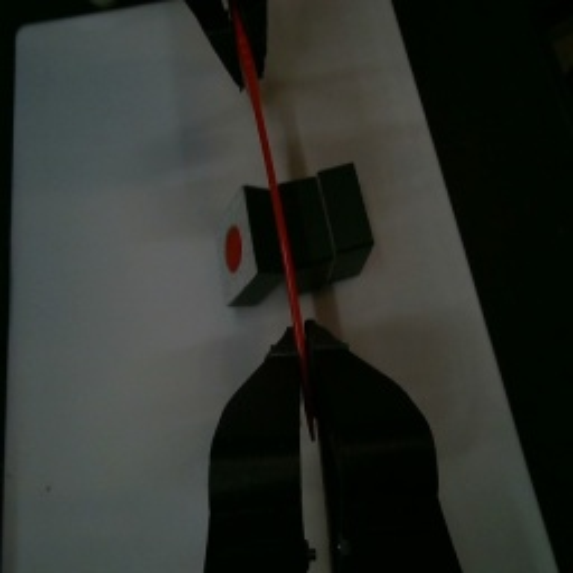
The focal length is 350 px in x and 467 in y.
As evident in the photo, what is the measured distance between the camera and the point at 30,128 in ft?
0.76

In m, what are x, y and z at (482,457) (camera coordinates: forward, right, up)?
(0.191, 0.109, -0.069)

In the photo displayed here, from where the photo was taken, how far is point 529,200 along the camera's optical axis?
0.23 meters

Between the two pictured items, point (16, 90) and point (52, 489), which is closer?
point (52, 489)

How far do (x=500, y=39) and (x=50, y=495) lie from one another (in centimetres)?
37.0

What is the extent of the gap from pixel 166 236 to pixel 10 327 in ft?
0.33

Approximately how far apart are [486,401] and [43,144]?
0.30 metres

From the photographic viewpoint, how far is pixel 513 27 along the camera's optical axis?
0.26m

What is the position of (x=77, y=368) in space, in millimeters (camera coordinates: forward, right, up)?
(198, -121, -33)

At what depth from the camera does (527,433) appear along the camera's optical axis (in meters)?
0.19

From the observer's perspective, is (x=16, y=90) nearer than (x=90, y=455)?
No

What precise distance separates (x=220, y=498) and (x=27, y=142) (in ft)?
0.81

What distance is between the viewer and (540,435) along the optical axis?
0.19 meters

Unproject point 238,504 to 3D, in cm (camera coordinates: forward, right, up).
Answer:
(7.2, -1.0, -3.3)

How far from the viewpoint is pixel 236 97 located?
0.24 m

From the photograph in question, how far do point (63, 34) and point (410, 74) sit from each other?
0.25m

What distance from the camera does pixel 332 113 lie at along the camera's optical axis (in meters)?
0.24

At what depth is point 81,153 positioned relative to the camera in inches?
8.95

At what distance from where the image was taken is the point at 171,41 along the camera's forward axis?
247 millimetres

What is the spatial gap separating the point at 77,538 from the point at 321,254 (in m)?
0.17
